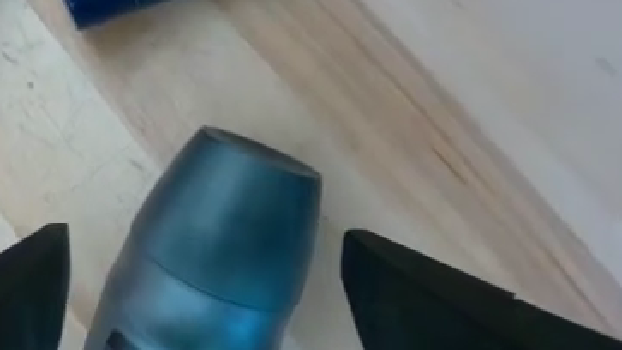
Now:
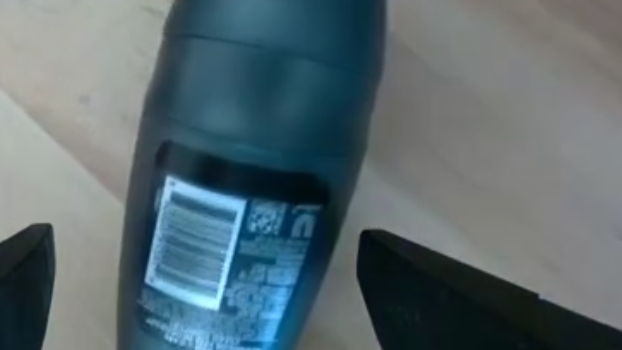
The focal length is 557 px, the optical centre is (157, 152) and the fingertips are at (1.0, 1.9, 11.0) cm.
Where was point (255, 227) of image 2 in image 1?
out of view
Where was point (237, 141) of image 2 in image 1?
out of view
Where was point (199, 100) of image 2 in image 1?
[145, 311]
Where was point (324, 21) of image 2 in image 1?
[254, 273]
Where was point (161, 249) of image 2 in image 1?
out of view
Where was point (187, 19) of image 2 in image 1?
[145, 238]
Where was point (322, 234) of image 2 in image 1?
out of view
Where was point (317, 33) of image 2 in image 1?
[247, 282]
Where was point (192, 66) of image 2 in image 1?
[145, 281]
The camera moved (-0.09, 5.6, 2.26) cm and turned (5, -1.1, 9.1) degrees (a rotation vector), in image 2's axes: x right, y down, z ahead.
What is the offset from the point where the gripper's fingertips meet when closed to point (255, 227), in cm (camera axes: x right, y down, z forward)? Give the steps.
Same point in image 1: out of view, so can't triangulate
Depth by eye ≈ 9.8 cm
Right of the camera = (x - centre x) × depth / focal length = (255 - 157) × 9.8 / 557 = 1.7 cm
Down from the camera = (y - centre y) × depth / focal length = (227 - 152) × 9.8 / 557 = 1.3 cm
From the fingertips = (right, down, depth) - fingertips = (1.7, 1.3, 9.8) - (1.0, 1.9, 11.0) = (0.7, -0.6, -1.2) cm
Would closing now pinch that exact spot? yes
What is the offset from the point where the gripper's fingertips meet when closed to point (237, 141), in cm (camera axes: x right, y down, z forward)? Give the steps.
Same point in image 1: out of view, so can't triangulate
Depth by eye ≈ 9.8 cm
Right of the camera = (x - centre x) × depth / focal length = (237 - 157) × 9.8 / 557 = 1.4 cm
Down from the camera = (y - centre y) × depth / focal length = (141 - 152) × 9.8 / 557 = -0.2 cm
From the fingertips = (right, down, depth) - fingertips = (1.4, -0.2, 9.8) - (1.0, 1.9, 11.0) = (0.4, -2.1, -1.2) cm
Would closing now pinch that exact spot? no
